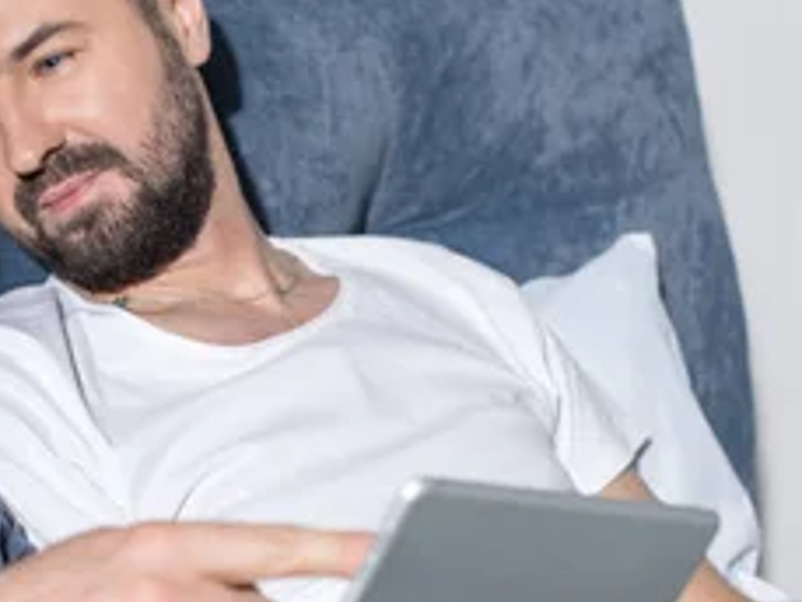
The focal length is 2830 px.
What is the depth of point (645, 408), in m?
2.35
